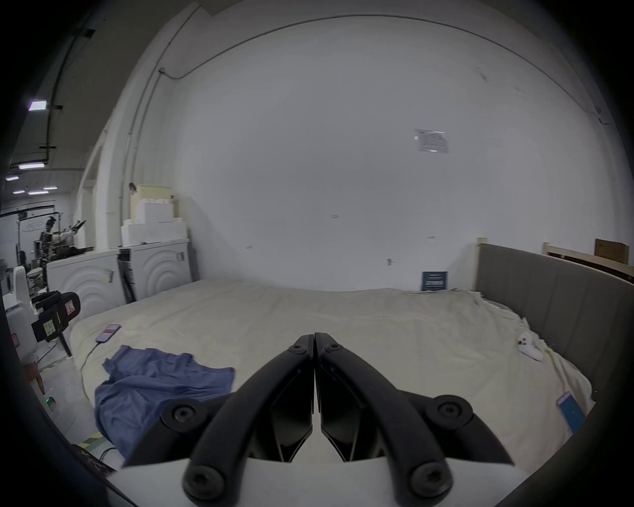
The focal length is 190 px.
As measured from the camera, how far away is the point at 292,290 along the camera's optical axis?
1145mm

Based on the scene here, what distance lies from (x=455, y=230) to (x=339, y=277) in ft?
2.682

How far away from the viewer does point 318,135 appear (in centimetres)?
109.2

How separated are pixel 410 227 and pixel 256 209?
1041 millimetres

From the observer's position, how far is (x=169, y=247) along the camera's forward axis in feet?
3.825

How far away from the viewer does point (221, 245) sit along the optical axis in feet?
4.588

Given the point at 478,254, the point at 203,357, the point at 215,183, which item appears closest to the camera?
the point at 203,357

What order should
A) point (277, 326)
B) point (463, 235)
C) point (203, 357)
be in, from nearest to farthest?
point (203, 357) < point (277, 326) < point (463, 235)

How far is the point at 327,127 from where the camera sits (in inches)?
42.10

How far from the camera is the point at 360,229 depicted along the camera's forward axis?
1124mm

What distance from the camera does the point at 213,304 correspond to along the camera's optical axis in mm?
876

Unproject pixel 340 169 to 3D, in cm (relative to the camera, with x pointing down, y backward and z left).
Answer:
(-53.3, -109.7, -14.8)

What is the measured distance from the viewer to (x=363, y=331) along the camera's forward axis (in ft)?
2.095

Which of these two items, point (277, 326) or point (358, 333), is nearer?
point (358, 333)

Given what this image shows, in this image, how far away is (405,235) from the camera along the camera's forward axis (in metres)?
1.062

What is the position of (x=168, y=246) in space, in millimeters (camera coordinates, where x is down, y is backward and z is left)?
(-56, -1154, 1154)

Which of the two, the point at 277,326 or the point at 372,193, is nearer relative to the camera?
the point at 277,326

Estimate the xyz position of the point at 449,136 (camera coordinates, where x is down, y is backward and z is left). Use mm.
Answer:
(-781, -884, -878)

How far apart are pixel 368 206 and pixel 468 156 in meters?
0.815

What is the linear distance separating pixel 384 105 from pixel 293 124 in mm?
647

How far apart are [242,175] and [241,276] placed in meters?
0.777

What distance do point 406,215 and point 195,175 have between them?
1.755 metres

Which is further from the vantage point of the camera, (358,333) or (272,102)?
(272,102)
